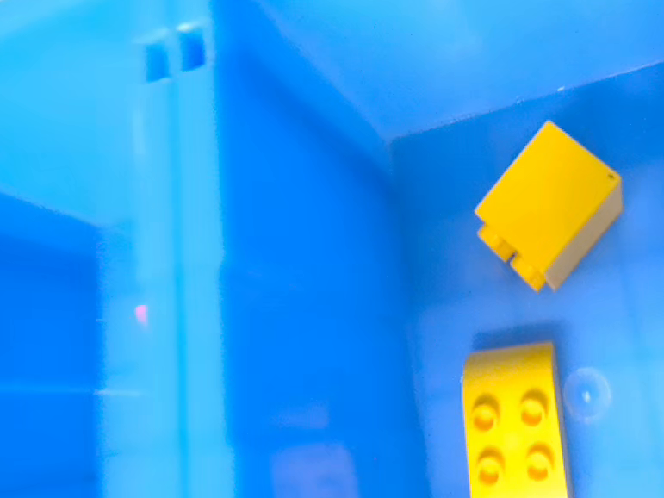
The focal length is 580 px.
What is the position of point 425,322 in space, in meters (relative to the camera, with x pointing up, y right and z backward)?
(-0.027, 0.038, -0.224)

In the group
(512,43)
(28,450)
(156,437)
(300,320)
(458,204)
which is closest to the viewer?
(156,437)

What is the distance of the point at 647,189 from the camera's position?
19.5 cm

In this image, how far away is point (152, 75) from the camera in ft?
0.530

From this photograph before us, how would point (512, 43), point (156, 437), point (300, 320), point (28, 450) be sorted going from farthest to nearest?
point (28, 450)
point (512, 43)
point (300, 320)
point (156, 437)

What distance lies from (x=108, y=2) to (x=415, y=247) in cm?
12.4

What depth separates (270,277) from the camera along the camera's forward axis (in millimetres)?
152

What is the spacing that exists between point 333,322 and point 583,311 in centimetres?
9.3

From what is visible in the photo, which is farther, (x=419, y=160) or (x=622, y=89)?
(x=419, y=160)

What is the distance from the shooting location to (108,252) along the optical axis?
11.89 inches

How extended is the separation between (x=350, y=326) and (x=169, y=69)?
0.268ft

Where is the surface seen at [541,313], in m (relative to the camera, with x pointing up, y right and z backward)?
(-0.022, 0.078, -0.204)

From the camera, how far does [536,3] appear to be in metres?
0.178

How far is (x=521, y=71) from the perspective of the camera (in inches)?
8.22

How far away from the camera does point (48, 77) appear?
0.683 feet

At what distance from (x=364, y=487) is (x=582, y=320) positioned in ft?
0.310

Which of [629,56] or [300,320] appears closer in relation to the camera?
[300,320]

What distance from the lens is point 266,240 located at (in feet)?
0.507

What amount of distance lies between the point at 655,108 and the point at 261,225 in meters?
0.152

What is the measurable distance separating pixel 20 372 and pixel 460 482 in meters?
0.176

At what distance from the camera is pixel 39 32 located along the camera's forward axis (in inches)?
7.51

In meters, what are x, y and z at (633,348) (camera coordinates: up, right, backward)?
(-0.033, 0.107, -0.187)

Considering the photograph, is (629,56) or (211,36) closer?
(211,36)
